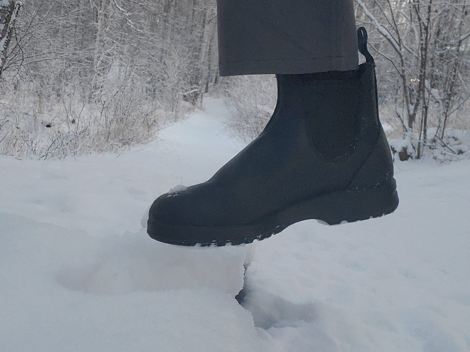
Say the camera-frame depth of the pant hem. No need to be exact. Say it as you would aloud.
Fifty-four centimetres
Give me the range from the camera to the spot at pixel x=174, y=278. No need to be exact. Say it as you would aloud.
Sixty-one centimetres
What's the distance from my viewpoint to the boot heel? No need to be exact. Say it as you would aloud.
Sixty centimetres
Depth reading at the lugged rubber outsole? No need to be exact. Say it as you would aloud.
Sixty centimetres
